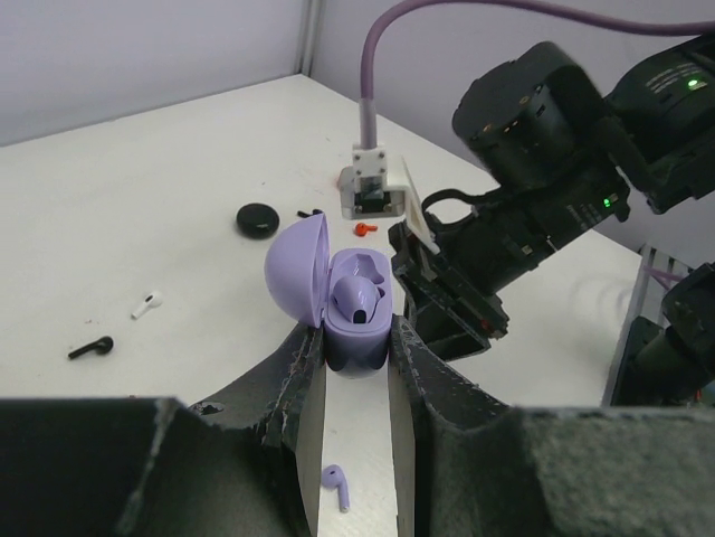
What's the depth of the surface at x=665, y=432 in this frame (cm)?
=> 3.3 cm.
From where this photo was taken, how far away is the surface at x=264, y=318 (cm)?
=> 42.2 cm.
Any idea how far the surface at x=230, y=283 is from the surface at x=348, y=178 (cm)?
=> 22.3 cm.
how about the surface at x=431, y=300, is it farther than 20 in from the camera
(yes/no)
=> No.
